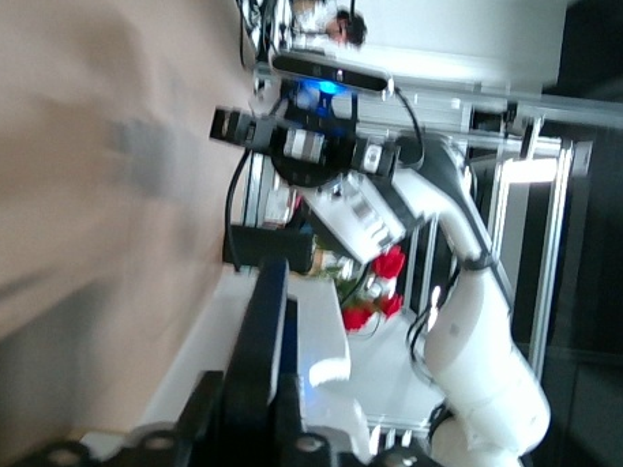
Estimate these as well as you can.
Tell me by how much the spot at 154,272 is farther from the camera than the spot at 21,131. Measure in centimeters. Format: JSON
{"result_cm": 33}
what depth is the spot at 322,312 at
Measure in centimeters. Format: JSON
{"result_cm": 28}
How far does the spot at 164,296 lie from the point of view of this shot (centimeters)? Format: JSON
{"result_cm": 66}
